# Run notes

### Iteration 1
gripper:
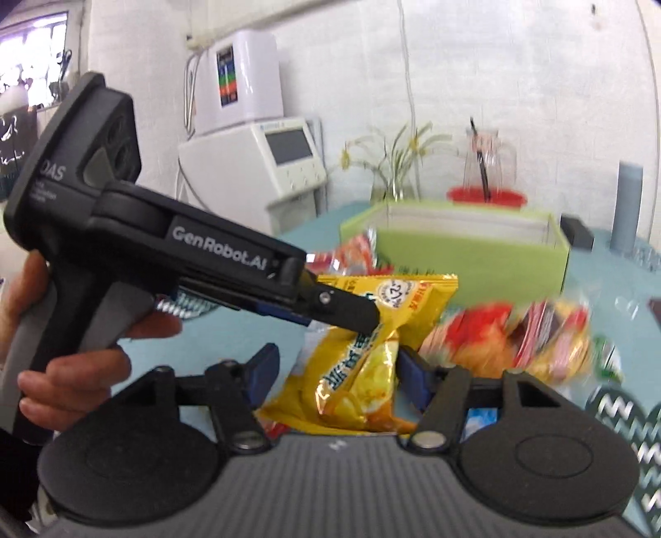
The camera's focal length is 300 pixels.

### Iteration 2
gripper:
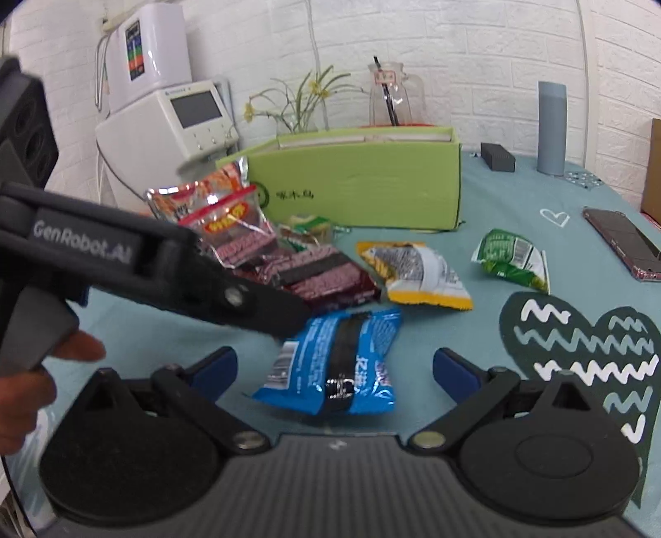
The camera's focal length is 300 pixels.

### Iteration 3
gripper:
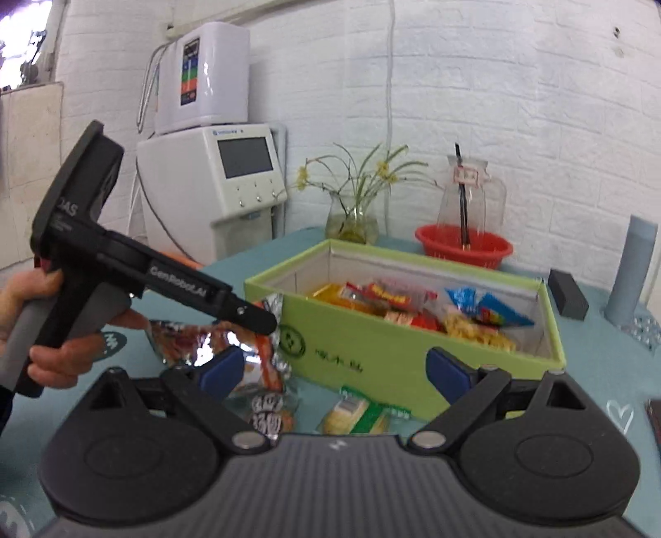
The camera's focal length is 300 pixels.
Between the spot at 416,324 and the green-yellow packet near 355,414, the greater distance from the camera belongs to the spot at 416,324.
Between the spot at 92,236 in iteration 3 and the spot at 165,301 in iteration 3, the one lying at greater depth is the spot at 165,301 in iteration 3.
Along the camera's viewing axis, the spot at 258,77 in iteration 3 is 74.6 cm out.
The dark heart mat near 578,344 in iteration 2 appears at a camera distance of 15.6 cm.
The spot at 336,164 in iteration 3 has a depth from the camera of 72.7 cm.
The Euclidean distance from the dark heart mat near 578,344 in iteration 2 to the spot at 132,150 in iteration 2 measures 103.1 cm.
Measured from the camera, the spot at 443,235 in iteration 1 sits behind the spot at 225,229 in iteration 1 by 23.9 cm.
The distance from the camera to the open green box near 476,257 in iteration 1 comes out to 31.9 cm.
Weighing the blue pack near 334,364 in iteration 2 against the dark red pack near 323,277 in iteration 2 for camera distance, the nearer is the blue pack.
